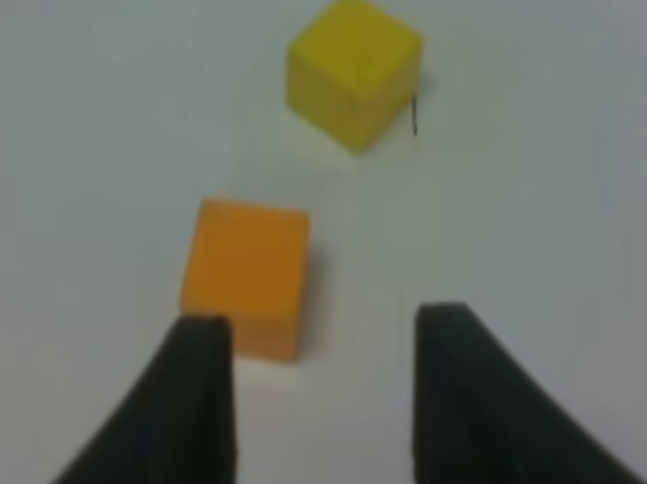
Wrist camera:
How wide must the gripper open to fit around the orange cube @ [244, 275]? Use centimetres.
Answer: It's about 4cm across.
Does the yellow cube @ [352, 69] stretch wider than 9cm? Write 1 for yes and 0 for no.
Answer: 0
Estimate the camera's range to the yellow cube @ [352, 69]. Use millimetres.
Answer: Somewhere near 409mm.
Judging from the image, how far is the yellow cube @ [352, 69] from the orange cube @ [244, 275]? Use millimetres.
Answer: Approximately 97mm.
